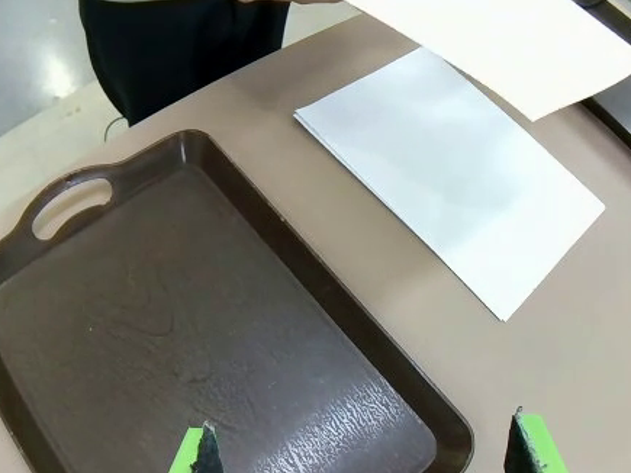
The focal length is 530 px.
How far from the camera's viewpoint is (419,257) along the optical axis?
476mm

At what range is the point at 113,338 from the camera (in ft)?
1.324

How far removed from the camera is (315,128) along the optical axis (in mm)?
535

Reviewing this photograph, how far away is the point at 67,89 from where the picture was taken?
169.1 cm

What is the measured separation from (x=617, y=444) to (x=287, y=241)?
14.17 inches

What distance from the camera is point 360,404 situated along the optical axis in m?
0.400

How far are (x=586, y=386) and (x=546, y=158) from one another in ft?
0.867

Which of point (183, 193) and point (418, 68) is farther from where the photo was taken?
point (418, 68)

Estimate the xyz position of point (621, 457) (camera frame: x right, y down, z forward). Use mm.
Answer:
(285, 204, 399)

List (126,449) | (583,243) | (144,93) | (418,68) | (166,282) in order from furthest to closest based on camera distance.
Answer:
(144,93) > (418,68) > (583,243) > (166,282) > (126,449)

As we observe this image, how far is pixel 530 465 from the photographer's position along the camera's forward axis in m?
0.104

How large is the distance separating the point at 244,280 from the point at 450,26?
267 mm

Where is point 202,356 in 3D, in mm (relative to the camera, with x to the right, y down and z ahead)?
(-91, 95, 405)

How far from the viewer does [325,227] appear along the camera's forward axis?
1.574 ft

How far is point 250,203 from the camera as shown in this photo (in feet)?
1.512

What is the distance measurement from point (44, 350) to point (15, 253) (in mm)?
95

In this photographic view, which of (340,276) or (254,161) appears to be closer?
(340,276)

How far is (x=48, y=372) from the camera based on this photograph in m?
0.383

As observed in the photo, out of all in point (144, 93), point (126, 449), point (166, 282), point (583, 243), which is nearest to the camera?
point (126, 449)

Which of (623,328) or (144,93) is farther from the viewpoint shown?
(144,93)

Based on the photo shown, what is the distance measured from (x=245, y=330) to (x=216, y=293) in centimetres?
4.0

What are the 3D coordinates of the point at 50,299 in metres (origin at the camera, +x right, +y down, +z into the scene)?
(-0.230, 0.051, 0.412)

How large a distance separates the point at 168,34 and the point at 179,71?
0.266 ft
